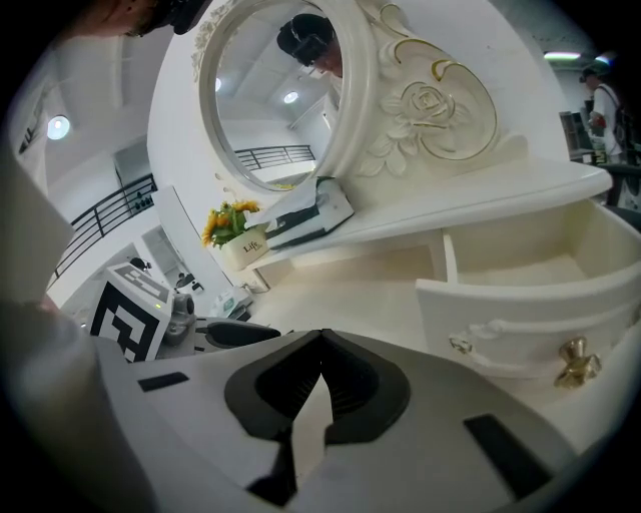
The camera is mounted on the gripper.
* **the point at column 273, row 225 depth value:** 24.4 cm
* **the point at column 430, row 144 depth from viewpoint:** 14.3 cm
* **lens-to-point at column 420, row 347 distance:** 10.2 cm
* **the point at column 380, row 182 z-depth:** 21.3 cm
* **range to the point at column 363, row 257:** 30.0 cm
